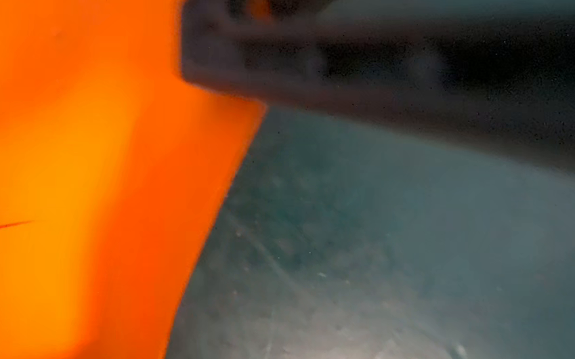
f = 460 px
**Question:** Relative to the camera, is the orange paper sheet located at [69, 77] farther off than the surface at [429, 341]? Yes or no?
**Answer:** No.

**Question:** What's the z-distance of the surface at [494, 299] from the camera, in cm? Round it.
**Answer:** Estimated at 14cm.

**Question:** When you look at this picture and think about how far things are from the camera, which would you say is nearer, the surface at [79, 324] or the surface at [361, 213]?
**Answer:** Going with the surface at [79, 324].

